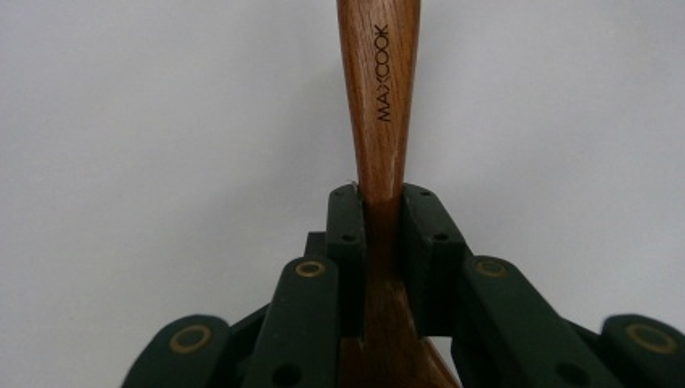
- Let me know the depth of the spot at pixel <346, 215>. Roughly is fine.
- 0.09 meters
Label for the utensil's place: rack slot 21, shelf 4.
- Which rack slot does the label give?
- Rack slot 21.
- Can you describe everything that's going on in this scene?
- A dark gripper with two jointed fingers is holding a brown wooden object between its tips. The wood has visible grain and the word MAXCOOK marked on it, and it widens toward the bottom of the view. Behind it is a plain, pale grey surface.
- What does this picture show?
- It shows a dark robotic gripper pinching a brown wooden object marked MAXCOOK against a plain pale background.
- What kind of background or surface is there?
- It is a plain, pale grey surface.
- Please estimate how far the handle near <380, 122> lies from the spot at pixel <391, 223>. Roughly is fine.
- 0.03 meters
- Where along the depth axis is the spot at pixel <104, 325>, counting from the camera? Roughly is fine.
- 0.13 meters
